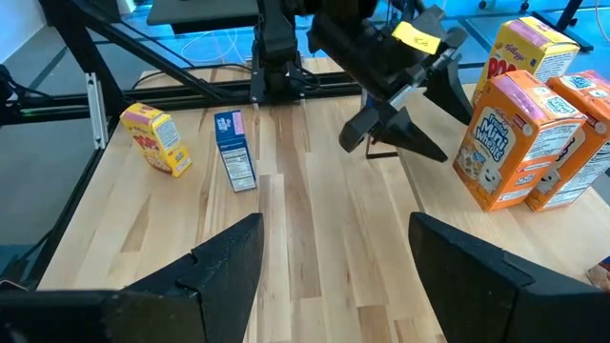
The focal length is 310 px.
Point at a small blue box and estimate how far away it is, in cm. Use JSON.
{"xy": [232, 142], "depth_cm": 45.8}
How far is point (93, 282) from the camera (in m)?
0.440
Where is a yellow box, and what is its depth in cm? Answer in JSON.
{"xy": [530, 48], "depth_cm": 32.5}
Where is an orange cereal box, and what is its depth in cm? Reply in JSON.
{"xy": [581, 163], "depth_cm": 26.7}
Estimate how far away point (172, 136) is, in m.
0.522
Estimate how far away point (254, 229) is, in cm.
9.1
